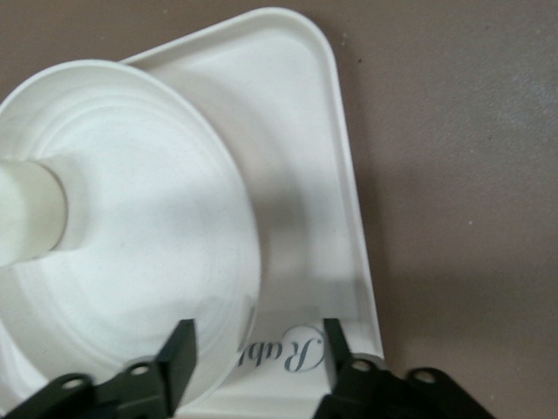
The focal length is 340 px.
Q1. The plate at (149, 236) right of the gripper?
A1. No

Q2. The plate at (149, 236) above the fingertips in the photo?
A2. Yes.

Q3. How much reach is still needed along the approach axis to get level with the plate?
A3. Roughly 1.7 inches.

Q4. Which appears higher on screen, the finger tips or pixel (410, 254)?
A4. Pixel (410, 254) is higher in the image.

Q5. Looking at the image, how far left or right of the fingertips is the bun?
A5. Just about 5.4 inches left.

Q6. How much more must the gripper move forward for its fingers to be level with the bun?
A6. Approximately 1.5 inches.

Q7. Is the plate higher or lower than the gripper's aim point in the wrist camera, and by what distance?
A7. Move 1.6 inches up.

